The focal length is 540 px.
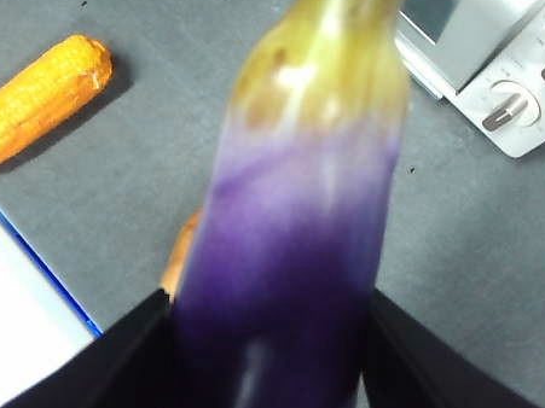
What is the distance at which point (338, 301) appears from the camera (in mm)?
99

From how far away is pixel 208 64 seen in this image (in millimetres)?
442

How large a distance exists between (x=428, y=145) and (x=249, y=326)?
37.4cm

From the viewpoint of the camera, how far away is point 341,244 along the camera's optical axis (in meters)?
0.097

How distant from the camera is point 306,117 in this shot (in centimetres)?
9.4

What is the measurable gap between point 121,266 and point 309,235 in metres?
0.327

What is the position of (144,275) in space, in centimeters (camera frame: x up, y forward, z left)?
(-5.2, 39.7, 9.3)

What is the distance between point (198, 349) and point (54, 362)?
31.9 cm

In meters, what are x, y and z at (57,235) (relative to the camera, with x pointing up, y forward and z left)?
(-0.023, 0.398, 0.157)

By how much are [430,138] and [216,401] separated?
380 millimetres

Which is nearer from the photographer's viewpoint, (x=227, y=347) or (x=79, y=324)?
(x=227, y=347)

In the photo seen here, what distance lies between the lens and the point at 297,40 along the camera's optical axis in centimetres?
9.7

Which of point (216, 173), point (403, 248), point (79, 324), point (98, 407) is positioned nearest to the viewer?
point (98, 407)

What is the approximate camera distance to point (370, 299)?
10.8 centimetres

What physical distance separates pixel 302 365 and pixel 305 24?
0.200 ft

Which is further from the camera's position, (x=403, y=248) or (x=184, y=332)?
(x=403, y=248)

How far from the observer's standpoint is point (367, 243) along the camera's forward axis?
0.327ft

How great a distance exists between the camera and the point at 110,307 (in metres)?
0.389

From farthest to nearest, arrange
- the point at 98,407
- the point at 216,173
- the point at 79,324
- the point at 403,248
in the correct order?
the point at 403,248, the point at 79,324, the point at 216,173, the point at 98,407

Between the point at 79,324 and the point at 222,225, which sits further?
the point at 79,324

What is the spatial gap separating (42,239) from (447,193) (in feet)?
1.012

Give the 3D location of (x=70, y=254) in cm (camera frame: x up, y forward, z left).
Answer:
(-3.6, 39.5, 14.6)

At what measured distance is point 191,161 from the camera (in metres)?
0.421
